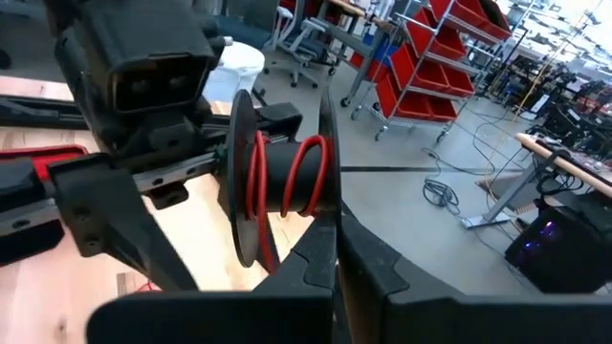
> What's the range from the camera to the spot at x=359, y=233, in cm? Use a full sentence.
From the viewpoint of this photo, the spot at x=359, y=233 is 8.7 centimeters away.
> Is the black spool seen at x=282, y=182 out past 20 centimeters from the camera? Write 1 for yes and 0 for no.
0
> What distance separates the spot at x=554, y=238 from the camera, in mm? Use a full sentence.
In camera coordinates, the spot at x=554, y=238 has a depth of 1935 millimeters.
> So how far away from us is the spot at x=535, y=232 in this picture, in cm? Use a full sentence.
Looking through the camera, the spot at x=535, y=232 is about 205.9 centimeters away.
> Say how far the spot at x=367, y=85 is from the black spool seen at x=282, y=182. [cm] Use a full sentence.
The 3D distance between the spot at x=367, y=85 and the black spool seen at x=282, y=182 comes to 374.5 centimeters.
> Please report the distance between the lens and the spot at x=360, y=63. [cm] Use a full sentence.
The spot at x=360, y=63 appears at a camera distance of 353.7 centimeters.
